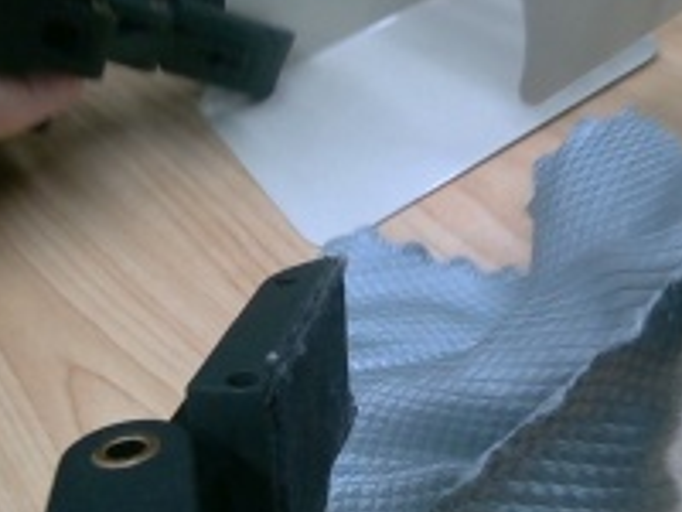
**Is the surface at (410, 250) or is the surface at (52, 128) the farther one from the camera?**
The surface at (52, 128).

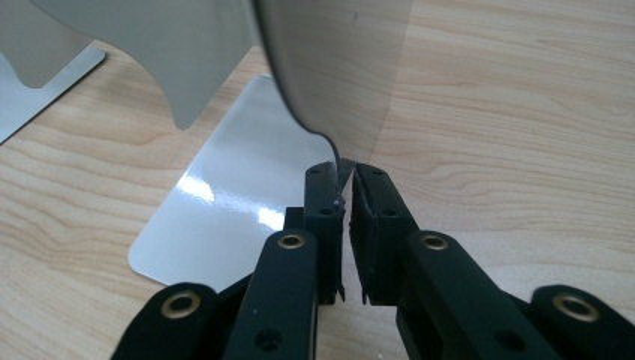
**Is the surface at (554, 276) or is the surface at (262, 83) the farther one from the camera?**
The surface at (262, 83).

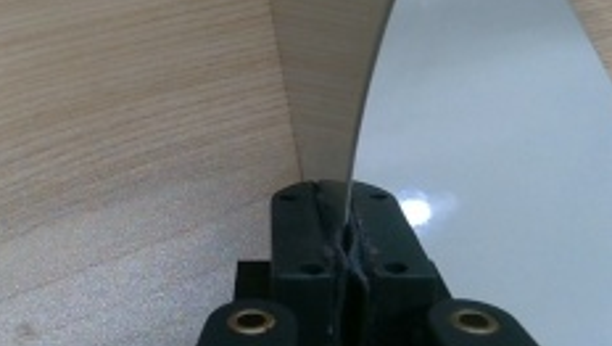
**Is the surface at (270, 51) or is the surface at (225, 215) the farther one from the camera?**
The surface at (270, 51).

